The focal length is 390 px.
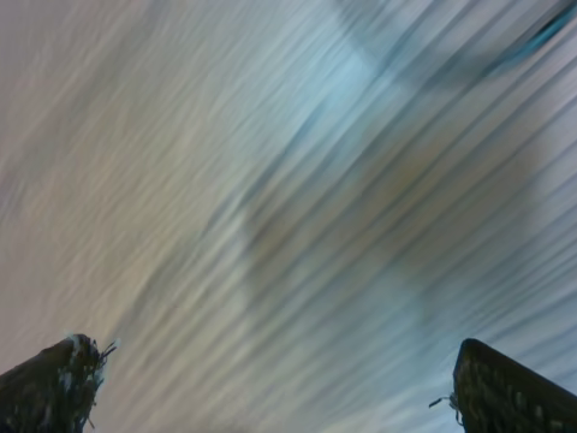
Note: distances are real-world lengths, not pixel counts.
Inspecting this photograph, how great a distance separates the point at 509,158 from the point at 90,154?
0.647ft

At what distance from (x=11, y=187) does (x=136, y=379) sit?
134mm

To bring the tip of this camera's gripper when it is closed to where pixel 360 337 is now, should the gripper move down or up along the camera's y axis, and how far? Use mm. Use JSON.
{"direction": "down", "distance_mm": 22}

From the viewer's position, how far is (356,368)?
188 millimetres

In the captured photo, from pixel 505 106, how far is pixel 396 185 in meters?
0.05

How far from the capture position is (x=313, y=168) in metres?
0.17

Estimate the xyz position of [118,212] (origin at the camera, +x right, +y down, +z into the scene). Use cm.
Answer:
(-9.1, -0.2, 20.6)

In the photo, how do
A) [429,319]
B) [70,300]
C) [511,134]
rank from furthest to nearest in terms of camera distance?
[70,300] → [429,319] → [511,134]

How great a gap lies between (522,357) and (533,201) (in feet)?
0.22

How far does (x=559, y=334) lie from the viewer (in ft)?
0.53

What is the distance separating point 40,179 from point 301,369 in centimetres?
17.7

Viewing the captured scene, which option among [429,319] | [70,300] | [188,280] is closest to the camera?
[429,319]

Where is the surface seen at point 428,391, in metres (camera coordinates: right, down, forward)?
(0.065, 0.081, 0.181)

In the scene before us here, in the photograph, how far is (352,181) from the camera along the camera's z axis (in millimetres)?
170

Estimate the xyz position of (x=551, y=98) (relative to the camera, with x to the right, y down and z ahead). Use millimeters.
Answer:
(98, -44, 145)

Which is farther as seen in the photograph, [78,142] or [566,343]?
[78,142]

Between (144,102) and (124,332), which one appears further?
(124,332)

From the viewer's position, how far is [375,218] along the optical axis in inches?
6.74

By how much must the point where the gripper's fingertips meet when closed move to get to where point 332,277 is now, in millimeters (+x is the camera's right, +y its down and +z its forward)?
(22, -6, 87)

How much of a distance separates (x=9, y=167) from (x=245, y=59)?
15.6cm

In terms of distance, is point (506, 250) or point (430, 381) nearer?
point (506, 250)

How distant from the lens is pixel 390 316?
0.586 feet

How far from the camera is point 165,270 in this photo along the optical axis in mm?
205

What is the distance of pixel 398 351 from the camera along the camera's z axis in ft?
0.59

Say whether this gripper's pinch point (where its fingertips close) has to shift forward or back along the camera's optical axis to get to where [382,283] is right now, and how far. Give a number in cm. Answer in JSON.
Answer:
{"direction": "forward", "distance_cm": 8.1}

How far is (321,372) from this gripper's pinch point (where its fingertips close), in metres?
0.11

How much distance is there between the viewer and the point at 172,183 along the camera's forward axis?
19.4 cm
